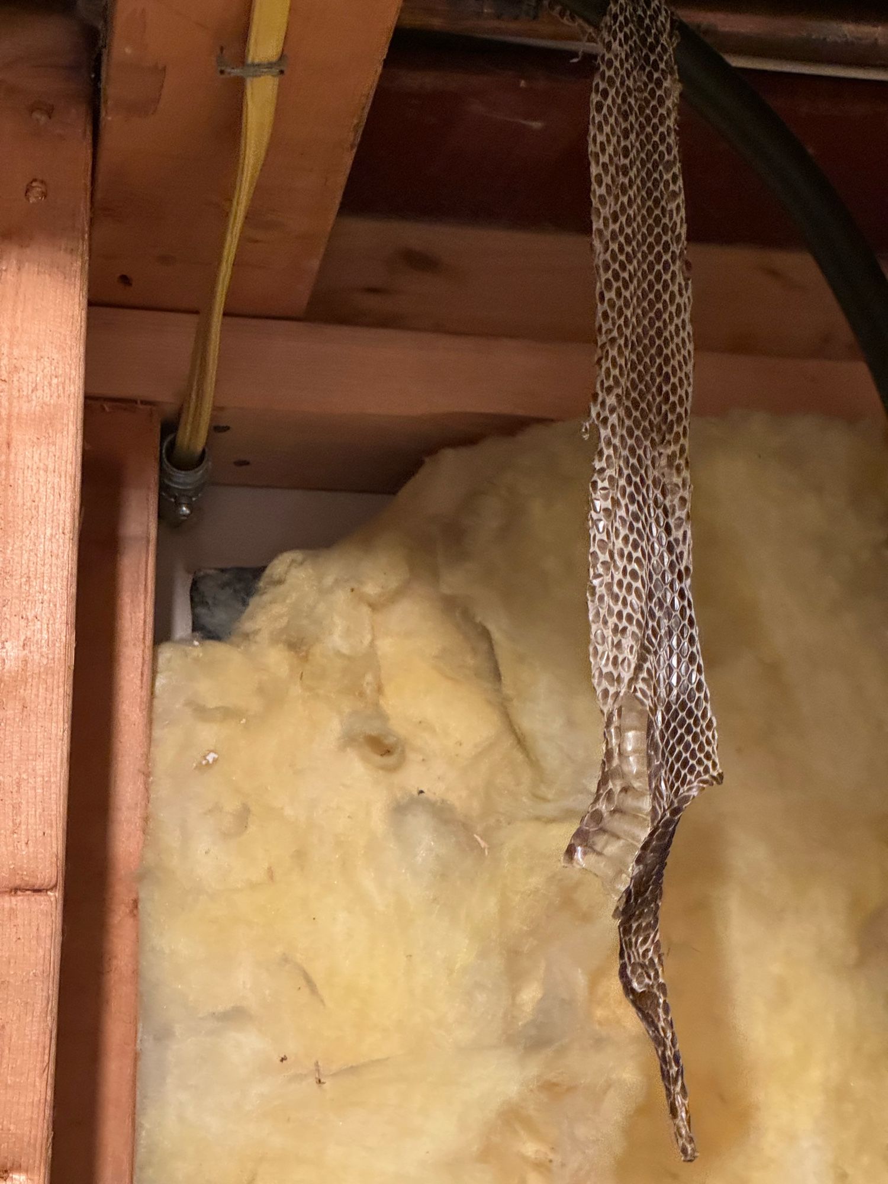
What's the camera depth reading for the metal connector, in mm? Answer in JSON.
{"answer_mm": 702}
